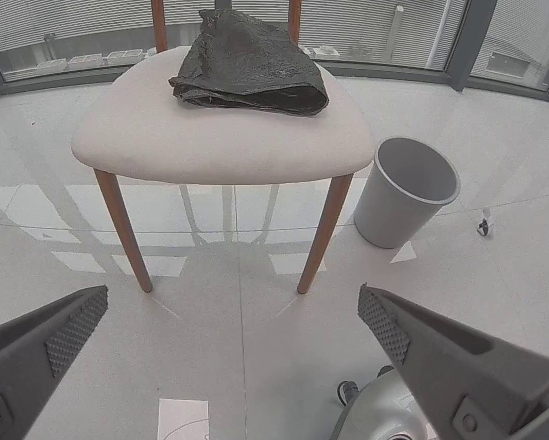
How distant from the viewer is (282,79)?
29.2cm

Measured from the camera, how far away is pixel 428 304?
68.5cm

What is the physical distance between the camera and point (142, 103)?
0.991 ft

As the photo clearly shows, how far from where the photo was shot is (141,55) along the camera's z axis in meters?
1.037

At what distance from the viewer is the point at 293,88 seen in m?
0.298
